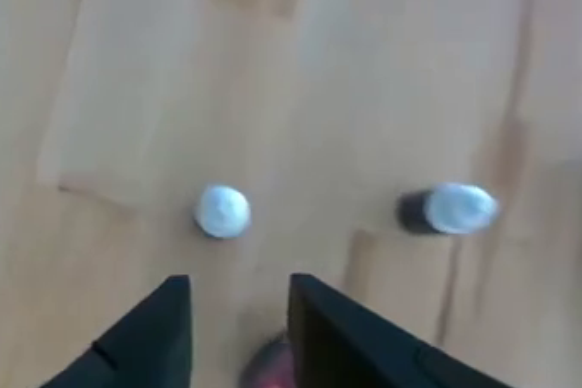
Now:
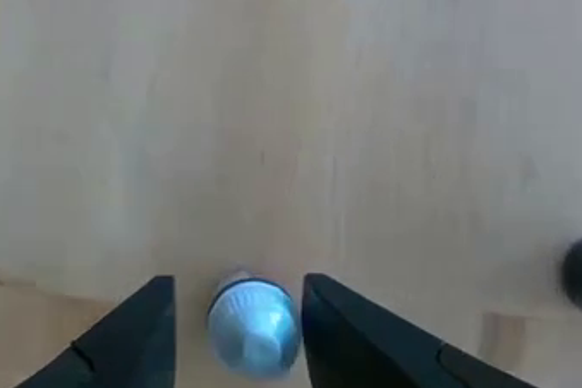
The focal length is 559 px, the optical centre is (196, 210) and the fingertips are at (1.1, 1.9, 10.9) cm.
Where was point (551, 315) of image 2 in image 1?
[391, 233]
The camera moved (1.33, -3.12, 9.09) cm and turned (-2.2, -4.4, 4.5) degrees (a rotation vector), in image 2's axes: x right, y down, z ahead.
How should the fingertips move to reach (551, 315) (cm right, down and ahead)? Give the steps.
In image 1: (391, 233)
Lens distortion: small
Without the rotation = (391, 233) rotated by (2.2, 4.4, -4.5) degrees = (441, 194)
Disparity in y = 194 − 315 = -121 px
Pixels from centre = 194 − 210 = -16 px
Depth = (focal length × move down − pixels from centre × move ahead) ÷ disparity = (559 × (-3.12) − (-16) × 9.09) ÷ (-121) = (-1744.08 − (-145.44)) ÷ (-121) = -1598.64 ÷ (-121) = 13.2 cm
Right of the camera = (x − centre x) × depth ÷ focal length = (551 − 196) × 13.2 ÷ 559 = 8.4 cm
Down from the camera = (y − centre y) × depth ÷ focal length = (315 − 210) × 13.2 ÷ 559 = 2.5 cm
From the fingertips = (right, down, depth) − fingertips = (8.4, 2.5, 13.2) − (1.1, 1.9, 10.9) = (7.3, 0.6, 2.3) cm
Between the fingers? no
